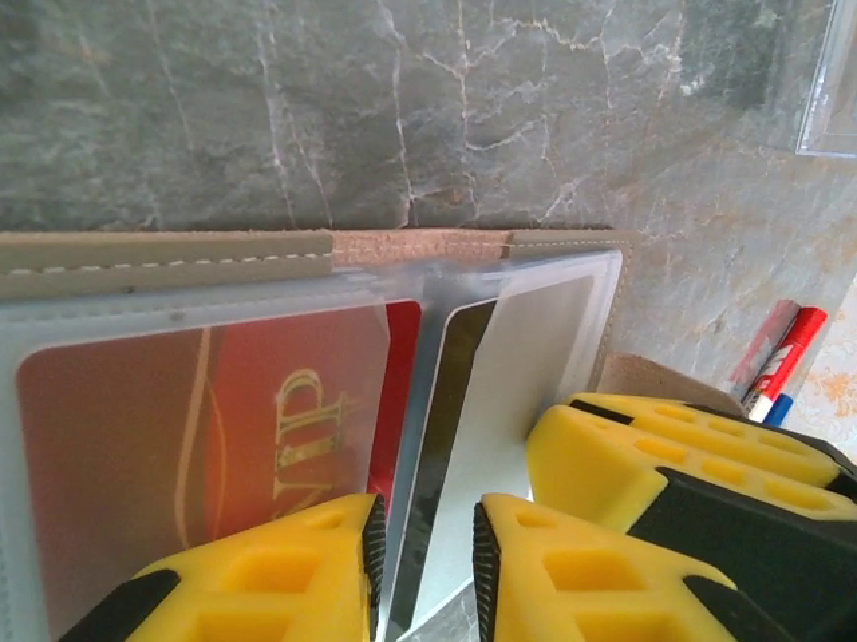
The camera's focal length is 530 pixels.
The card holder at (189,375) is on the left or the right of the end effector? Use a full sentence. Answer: For alignment with the card holder at (189,375), the direction of travel is left.
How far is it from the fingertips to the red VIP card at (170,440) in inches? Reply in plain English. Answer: Straight-line range from the fingertips to the red VIP card at (170,440): 1.9 in.
